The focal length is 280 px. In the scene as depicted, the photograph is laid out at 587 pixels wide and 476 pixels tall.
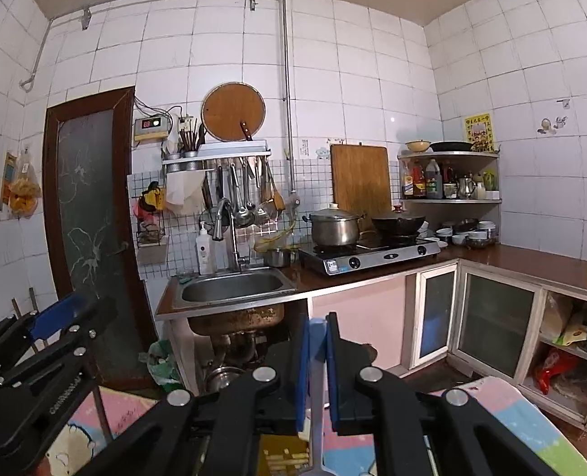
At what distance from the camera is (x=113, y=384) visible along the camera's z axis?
1399mm

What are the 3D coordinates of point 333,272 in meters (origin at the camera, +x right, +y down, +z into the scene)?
(0.170, 0.149, 1.192)

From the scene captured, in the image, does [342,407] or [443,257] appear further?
[443,257]

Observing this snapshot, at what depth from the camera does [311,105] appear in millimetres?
1611

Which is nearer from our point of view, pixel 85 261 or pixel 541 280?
pixel 541 280

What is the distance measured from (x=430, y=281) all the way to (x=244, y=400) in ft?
4.834

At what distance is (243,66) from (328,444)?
5.896 ft

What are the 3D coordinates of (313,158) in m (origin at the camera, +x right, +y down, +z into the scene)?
(0.115, -0.486, 1.649)

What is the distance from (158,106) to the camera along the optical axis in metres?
1.336

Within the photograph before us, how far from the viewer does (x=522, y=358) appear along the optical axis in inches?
36.87

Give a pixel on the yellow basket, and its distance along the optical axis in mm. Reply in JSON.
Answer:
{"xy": [278, 471], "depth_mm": 237}

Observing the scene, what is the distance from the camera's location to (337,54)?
5.314ft

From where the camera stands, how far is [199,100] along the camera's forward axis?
1.404 meters

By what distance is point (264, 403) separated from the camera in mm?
65

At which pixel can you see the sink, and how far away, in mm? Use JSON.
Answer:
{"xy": [233, 288], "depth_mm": 1221}

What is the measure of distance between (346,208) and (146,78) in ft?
4.918

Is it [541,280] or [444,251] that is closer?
[541,280]

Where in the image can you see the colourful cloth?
[536,444]

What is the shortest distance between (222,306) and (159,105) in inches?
46.70

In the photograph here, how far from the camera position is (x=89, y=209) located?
129.8 centimetres
